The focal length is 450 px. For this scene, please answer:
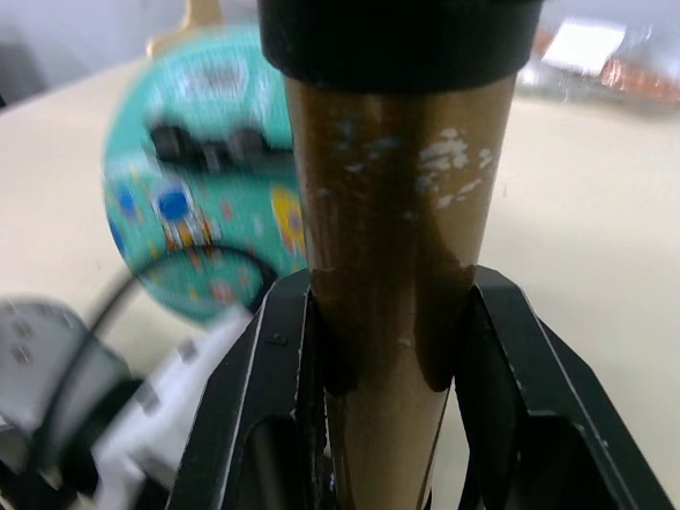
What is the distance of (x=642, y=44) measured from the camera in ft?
1.552

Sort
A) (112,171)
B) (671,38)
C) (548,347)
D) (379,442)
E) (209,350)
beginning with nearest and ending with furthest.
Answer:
(548,347)
(379,442)
(209,350)
(112,171)
(671,38)

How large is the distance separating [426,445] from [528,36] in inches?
3.13

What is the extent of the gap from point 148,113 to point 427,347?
0.167m

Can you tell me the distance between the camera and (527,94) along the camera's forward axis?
1.642ft

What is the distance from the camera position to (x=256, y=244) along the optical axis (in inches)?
7.09

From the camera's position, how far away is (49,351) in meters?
0.175

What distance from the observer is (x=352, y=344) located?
0.073 m

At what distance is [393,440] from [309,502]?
0.029 metres

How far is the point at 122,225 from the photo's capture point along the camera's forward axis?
202 millimetres

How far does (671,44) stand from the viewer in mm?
467

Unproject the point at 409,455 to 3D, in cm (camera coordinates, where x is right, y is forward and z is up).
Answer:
(1.4, 9.3, -4.1)

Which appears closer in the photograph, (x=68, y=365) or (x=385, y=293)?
(x=385, y=293)

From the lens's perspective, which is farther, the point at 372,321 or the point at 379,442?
the point at 379,442

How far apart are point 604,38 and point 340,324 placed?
524 mm

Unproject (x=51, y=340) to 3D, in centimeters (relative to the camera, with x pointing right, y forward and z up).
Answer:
(-11.7, 17.9, -3.5)

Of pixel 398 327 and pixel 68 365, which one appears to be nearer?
pixel 398 327

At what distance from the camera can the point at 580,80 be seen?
1.550 ft

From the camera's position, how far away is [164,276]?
0.199 metres

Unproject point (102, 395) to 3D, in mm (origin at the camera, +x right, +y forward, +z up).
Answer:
(-90, 169, -53)

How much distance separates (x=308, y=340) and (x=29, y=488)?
0.486ft

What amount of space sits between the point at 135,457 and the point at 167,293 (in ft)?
0.296

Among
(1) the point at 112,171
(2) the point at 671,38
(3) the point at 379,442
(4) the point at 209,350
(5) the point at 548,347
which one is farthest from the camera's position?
(2) the point at 671,38
